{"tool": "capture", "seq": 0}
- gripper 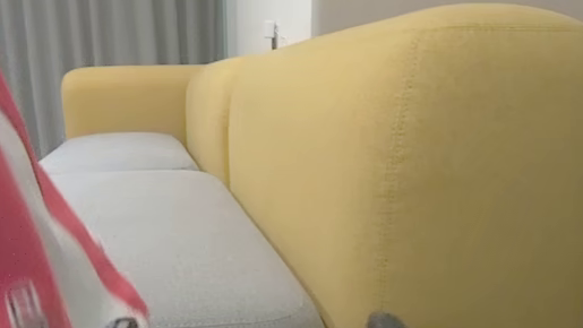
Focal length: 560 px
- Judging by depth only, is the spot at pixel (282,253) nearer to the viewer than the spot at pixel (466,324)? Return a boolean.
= False
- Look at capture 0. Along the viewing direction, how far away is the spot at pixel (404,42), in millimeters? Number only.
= 649
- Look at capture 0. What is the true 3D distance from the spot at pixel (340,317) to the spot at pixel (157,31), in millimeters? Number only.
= 3212
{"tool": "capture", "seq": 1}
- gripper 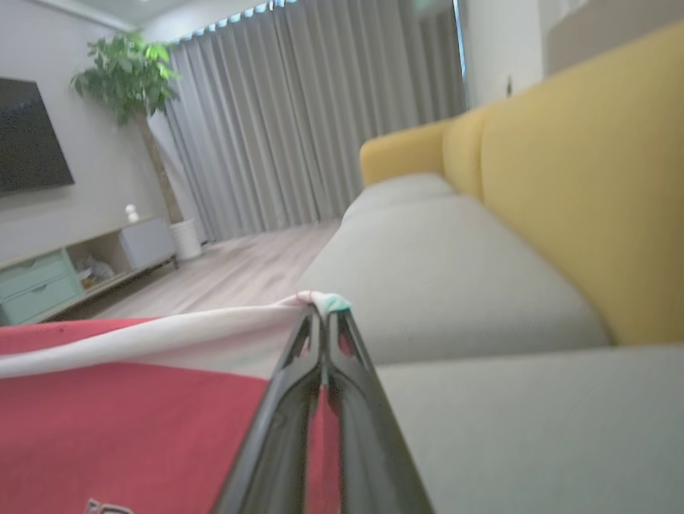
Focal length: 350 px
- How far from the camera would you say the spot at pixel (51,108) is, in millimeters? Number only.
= 2467
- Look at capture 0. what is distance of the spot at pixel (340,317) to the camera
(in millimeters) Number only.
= 694
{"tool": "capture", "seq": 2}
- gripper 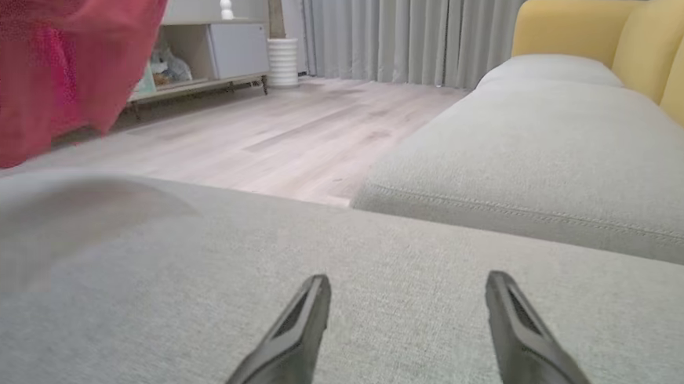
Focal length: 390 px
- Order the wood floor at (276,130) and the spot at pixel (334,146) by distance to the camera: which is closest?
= spot at pixel (334,146)
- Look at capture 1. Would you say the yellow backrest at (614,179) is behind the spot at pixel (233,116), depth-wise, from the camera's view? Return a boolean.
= False
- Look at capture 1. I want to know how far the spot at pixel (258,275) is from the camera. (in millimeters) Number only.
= 2278
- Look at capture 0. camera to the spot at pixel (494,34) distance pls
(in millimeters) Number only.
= 636
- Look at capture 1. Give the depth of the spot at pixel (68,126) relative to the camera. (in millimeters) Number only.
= 2581
